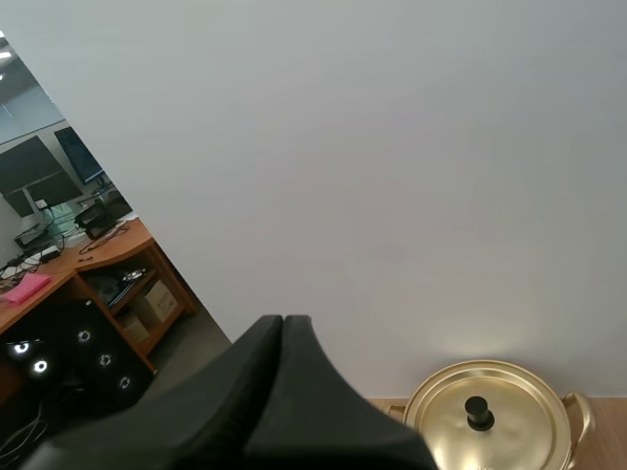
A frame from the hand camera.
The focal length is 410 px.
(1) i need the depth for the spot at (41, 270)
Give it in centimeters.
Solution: 223.0 cm
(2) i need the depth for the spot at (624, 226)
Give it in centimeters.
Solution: 34.9 cm
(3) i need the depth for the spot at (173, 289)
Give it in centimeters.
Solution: 243.1 cm
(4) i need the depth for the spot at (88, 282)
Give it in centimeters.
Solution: 214.4 cm
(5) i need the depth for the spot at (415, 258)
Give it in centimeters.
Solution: 44.0 cm
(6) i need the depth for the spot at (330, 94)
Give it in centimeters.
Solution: 36.2 cm
